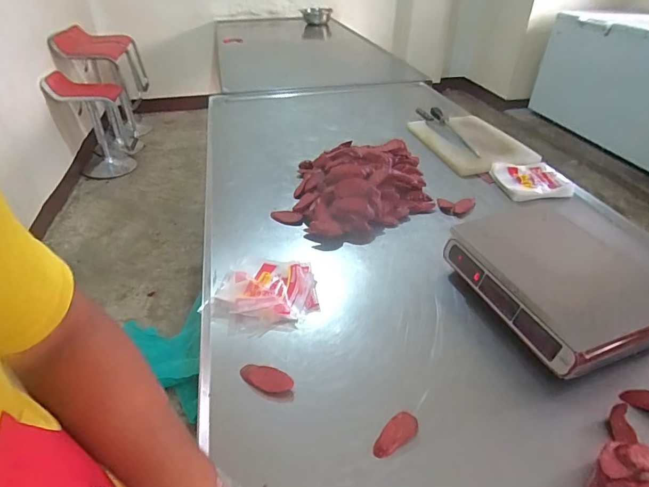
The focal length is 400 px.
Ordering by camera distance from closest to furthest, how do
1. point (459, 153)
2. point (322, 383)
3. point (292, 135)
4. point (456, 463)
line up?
point (456, 463)
point (322, 383)
point (459, 153)
point (292, 135)

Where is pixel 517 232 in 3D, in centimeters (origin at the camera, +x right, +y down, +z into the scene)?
(42.6, -2.4, 87.4)

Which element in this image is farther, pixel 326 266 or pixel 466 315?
pixel 326 266

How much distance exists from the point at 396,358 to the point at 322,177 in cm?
60.5

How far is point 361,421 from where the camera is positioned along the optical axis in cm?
62.3

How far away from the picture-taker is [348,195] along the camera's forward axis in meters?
1.045

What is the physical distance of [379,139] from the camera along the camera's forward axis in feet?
5.293

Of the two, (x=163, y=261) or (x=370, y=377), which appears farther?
(x=163, y=261)

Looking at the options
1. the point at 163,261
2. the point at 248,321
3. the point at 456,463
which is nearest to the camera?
the point at 456,463

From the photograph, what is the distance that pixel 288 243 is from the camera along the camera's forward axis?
998mm

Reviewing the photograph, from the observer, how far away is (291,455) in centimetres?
58.3

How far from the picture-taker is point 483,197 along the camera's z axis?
121.6cm

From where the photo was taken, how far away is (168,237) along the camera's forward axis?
231.8cm

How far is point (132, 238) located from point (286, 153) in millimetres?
1354

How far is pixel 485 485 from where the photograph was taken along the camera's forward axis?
56.1 cm

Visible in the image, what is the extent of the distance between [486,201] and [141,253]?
5.970 feet

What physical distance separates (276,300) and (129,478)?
432 mm

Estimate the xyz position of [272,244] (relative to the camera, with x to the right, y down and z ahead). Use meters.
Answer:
(-0.133, 0.002, 1.003)

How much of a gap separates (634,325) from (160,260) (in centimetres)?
207.8

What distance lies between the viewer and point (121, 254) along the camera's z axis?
2.197 metres

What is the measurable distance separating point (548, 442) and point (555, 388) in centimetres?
9.2

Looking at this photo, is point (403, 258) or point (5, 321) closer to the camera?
point (5, 321)

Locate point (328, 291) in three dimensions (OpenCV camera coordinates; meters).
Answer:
(0.009, 0.104, 0.865)
